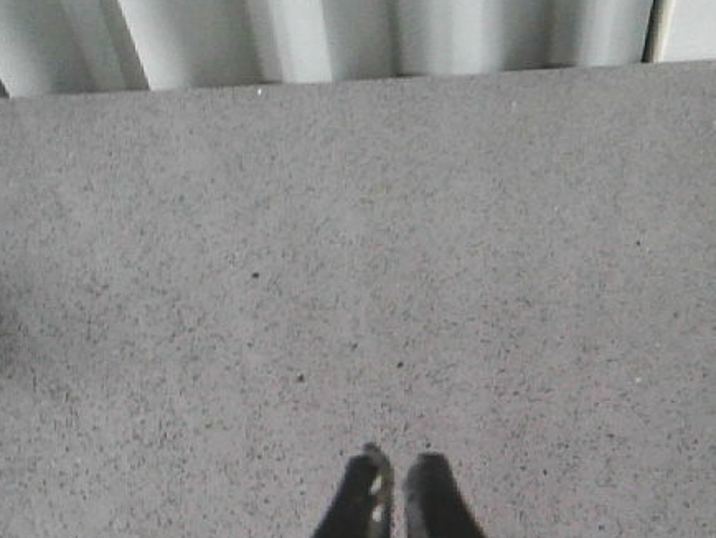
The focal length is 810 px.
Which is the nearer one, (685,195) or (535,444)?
(535,444)

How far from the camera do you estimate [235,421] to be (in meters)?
0.464

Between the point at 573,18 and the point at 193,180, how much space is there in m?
0.324

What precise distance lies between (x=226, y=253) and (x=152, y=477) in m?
0.167

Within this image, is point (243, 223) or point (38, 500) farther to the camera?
point (243, 223)

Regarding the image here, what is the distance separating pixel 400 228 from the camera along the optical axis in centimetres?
55.3

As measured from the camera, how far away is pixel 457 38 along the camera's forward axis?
2.167 feet

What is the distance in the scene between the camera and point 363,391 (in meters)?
0.468

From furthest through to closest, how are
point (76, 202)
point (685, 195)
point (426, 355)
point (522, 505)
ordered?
1. point (76, 202)
2. point (685, 195)
3. point (426, 355)
4. point (522, 505)

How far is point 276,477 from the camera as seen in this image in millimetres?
438

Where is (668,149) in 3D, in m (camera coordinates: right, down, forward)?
(0.223, -0.086, 0.575)

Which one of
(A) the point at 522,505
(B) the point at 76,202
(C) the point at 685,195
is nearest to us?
(A) the point at 522,505

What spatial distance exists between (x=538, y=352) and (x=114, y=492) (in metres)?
0.251

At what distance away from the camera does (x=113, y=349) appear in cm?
51.0

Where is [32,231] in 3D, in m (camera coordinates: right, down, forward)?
(-0.231, -0.026, 0.589)

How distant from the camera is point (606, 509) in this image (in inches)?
15.92

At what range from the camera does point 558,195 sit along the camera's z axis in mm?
557

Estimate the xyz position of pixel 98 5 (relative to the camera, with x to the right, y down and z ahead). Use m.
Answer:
(-0.210, -0.213, 0.677)

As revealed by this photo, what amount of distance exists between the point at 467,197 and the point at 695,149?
16.7cm

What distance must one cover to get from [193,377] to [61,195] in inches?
8.24

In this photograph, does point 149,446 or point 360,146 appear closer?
point 149,446

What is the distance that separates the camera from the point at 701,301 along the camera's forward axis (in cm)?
48.3

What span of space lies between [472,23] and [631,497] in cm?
39.6
